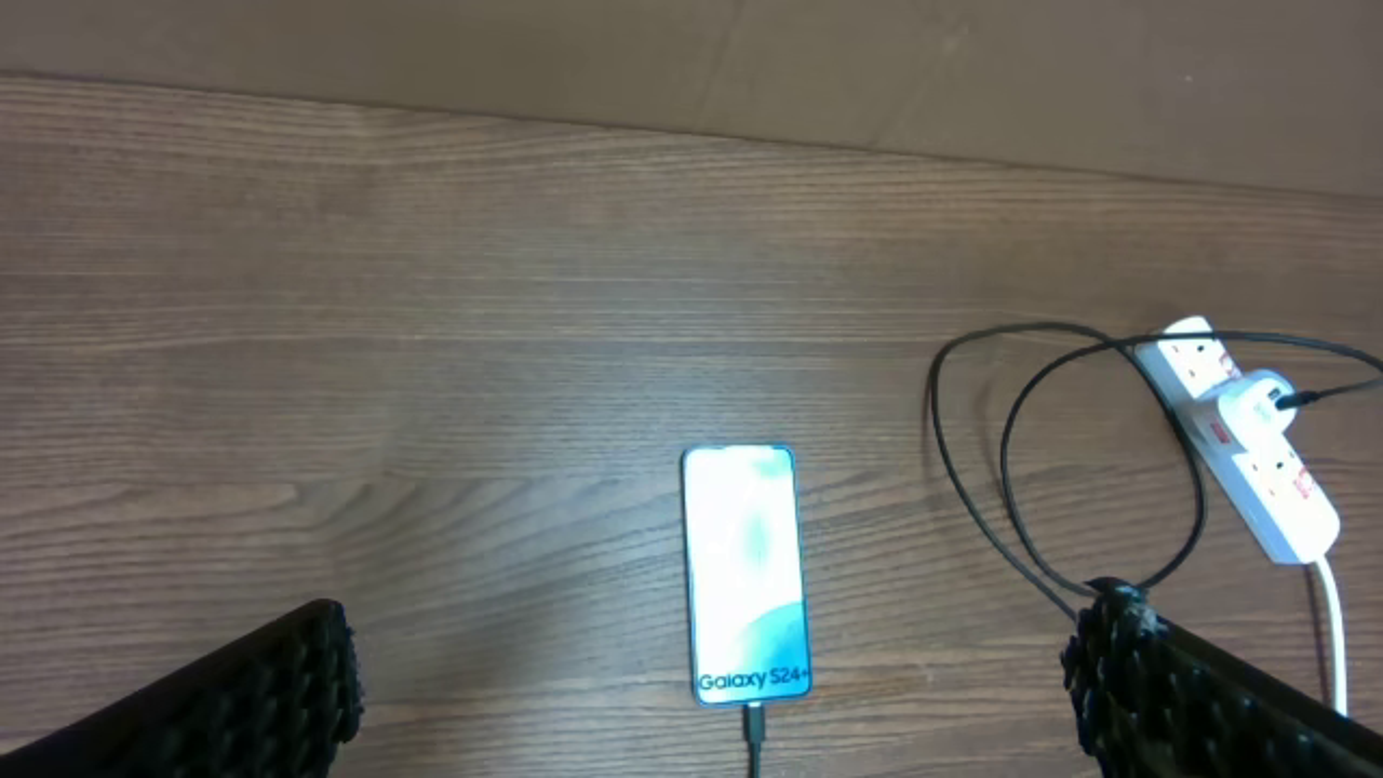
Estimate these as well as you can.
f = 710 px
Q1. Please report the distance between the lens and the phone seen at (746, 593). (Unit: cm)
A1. roughly 44.3 cm

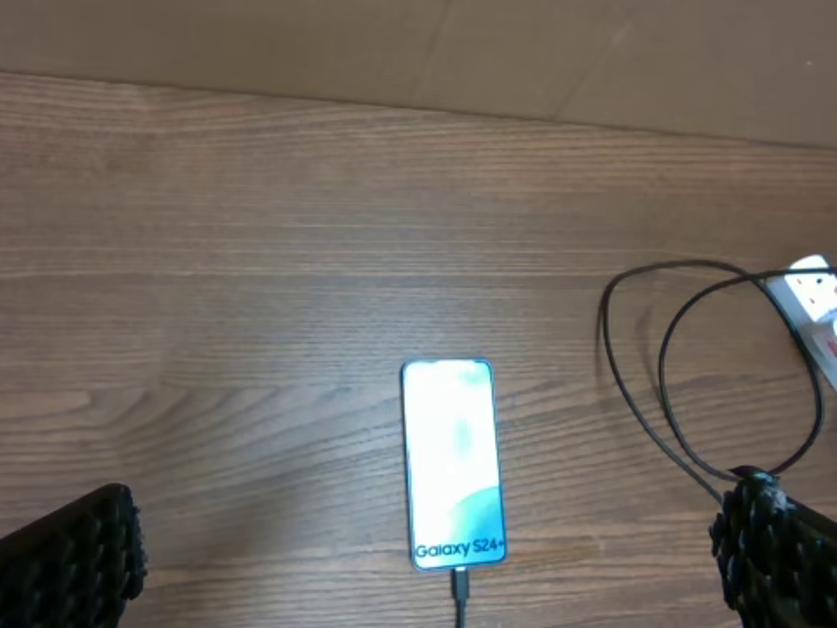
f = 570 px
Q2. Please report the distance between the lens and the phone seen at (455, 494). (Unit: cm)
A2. roughly 44.1 cm

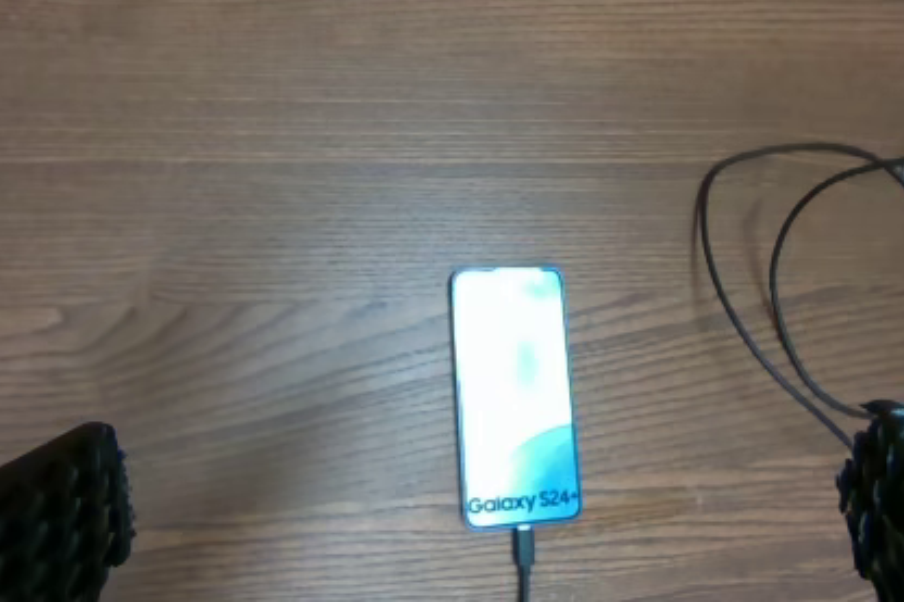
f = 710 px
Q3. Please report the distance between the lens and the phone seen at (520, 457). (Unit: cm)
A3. roughly 43.8 cm

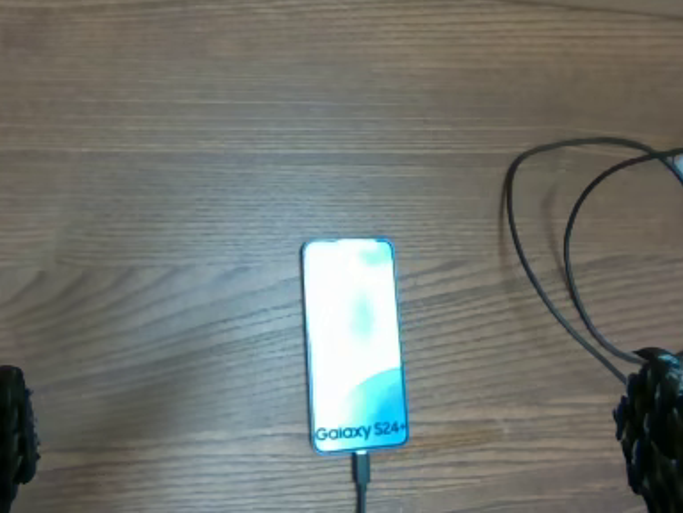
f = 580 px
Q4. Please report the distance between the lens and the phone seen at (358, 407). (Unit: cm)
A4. roughly 43.5 cm

